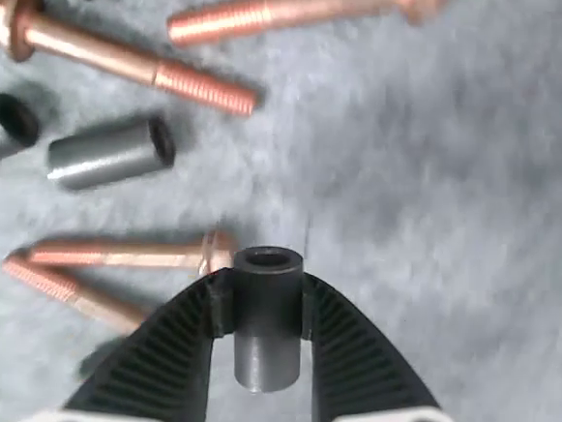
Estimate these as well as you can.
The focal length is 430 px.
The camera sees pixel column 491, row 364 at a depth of 0.19 m.
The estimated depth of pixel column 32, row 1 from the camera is 0.12 m.
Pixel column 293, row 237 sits 0.16 m from the camera.
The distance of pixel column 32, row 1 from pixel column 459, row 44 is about 0.12 m.
